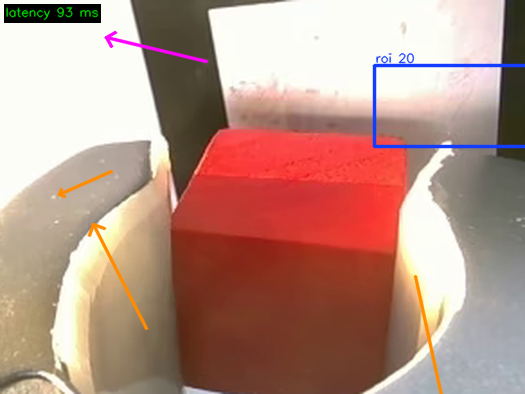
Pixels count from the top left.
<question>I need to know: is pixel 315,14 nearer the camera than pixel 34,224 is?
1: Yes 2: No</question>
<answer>2</answer>
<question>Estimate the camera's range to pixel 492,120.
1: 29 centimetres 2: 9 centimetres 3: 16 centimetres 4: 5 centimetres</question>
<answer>3</answer>
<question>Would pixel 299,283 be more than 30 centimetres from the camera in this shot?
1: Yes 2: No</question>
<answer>2</answer>
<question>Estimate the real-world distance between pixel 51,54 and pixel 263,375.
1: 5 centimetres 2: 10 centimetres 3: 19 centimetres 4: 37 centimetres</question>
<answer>2</answer>
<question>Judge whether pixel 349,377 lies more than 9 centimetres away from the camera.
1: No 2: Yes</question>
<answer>2</answer>
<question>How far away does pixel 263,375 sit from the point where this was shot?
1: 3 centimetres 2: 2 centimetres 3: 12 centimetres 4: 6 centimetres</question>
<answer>3</answer>
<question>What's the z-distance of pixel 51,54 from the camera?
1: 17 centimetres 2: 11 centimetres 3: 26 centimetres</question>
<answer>1</answer>
